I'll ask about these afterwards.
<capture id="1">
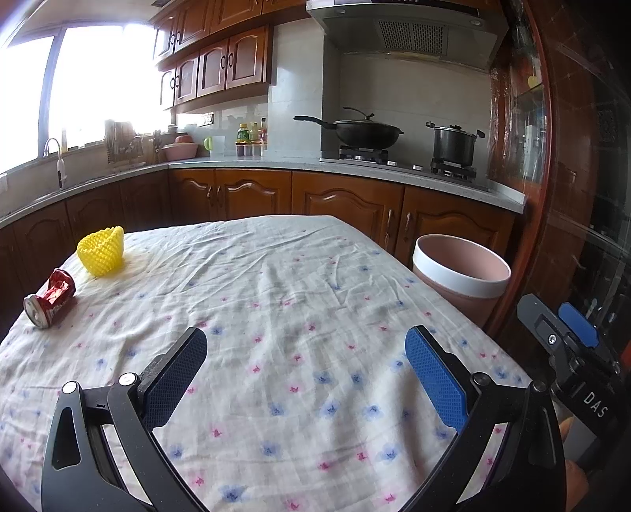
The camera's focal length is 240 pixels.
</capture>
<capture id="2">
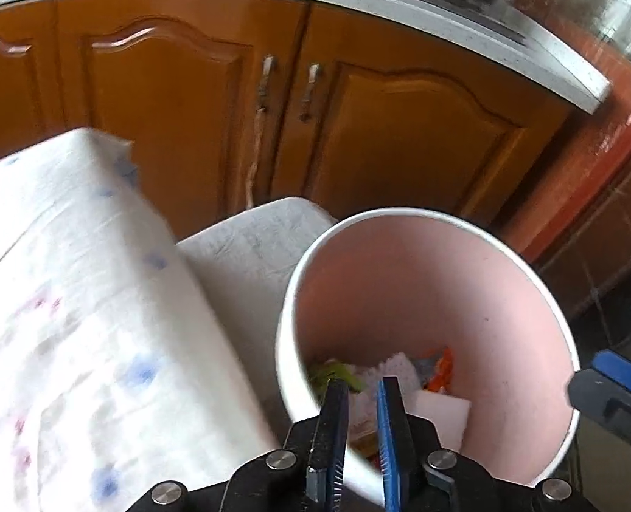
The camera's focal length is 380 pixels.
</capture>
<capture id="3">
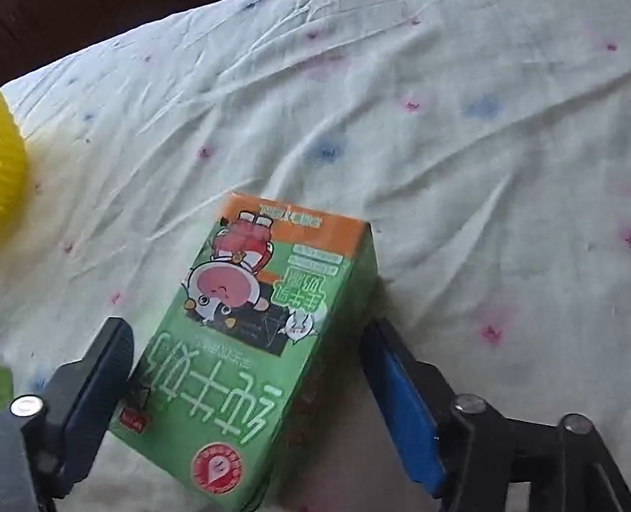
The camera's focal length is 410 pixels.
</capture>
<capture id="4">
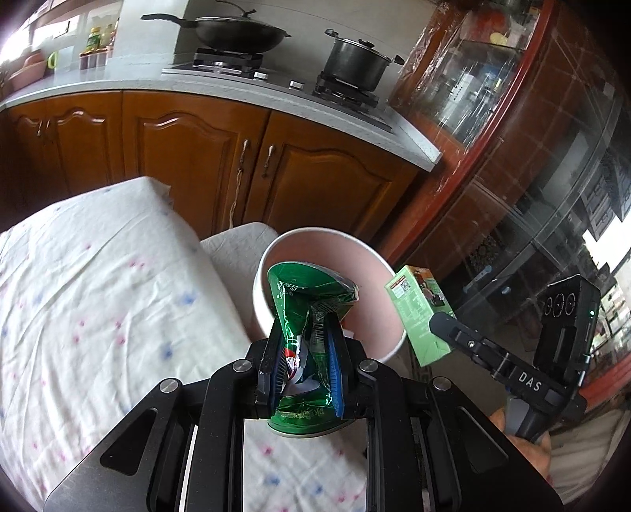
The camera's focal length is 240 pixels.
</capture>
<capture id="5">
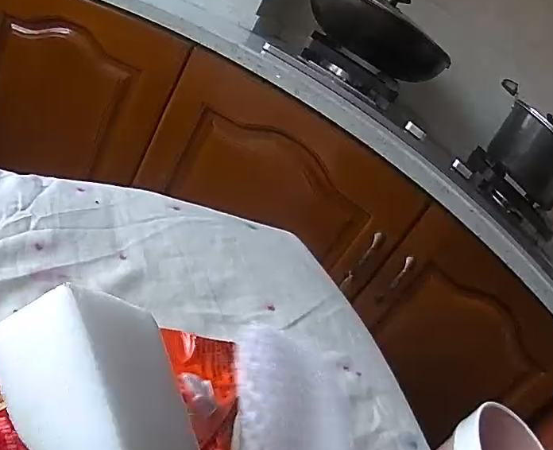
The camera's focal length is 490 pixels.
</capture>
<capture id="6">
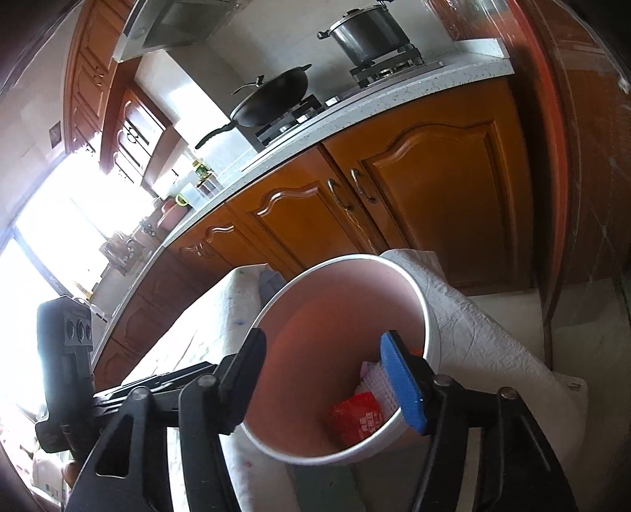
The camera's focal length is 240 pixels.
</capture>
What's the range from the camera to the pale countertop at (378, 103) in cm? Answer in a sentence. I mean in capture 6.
Along the camera's viewing axis, the pale countertop at (378, 103) is 36.9 cm out.

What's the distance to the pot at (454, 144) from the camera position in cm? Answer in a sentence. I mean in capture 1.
From the look of it, the pot at (454, 144) is 80.0 cm from the camera.

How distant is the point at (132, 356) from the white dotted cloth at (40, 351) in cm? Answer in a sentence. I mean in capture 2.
The distance of the white dotted cloth at (40, 351) from the point at (132, 356) is about 5.7 cm.

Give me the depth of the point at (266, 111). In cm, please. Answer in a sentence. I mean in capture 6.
Measured from the camera, the point at (266, 111) is 68.1 cm away.

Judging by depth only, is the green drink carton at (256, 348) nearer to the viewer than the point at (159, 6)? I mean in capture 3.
Yes

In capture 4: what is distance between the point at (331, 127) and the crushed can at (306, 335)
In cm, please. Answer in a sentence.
The vector from the point at (331, 127) to the crushed can at (306, 335) has a length of 58.1 cm.

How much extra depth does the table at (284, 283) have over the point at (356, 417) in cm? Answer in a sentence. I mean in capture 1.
The depth gap between the point at (356, 417) and the farther table at (284, 283) is 16.8 cm.

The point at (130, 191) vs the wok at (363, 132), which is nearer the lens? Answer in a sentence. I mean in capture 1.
Between the wok at (363, 132) and the point at (130, 191), the nearer to the camera turns out to be the wok at (363, 132).

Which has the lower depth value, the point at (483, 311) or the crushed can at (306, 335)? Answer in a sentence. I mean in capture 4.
Of the point at (483, 311) and the crushed can at (306, 335), the lower depth value goes to the crushed can at (306, 335).

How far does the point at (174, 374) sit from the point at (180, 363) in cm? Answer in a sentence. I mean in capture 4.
A straight line from the point at (180, 363) to the point at (174, 374) would be 1.2 cm long.

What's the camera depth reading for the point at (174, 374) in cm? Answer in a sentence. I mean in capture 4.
Seen from the camera, the point at (174, 374) lies at a depth of 17.7 cm.

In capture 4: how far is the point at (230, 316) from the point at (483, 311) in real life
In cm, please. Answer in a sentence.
The real-world distance between the point at (483, 311) and the point at (230, 316) is approximately 113.8 cm.

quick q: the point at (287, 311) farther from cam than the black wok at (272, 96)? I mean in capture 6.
No

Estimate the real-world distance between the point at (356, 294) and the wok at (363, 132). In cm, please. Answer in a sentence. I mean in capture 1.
The direct distance between the point at (356, 294) and the wok at (363, 132) works out to 89.0 cm.

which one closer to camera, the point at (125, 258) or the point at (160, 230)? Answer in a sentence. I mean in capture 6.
Of the two, the point at (125, 258) and the point at (160, 230), the one nearest the camera is the point at (125, 258).

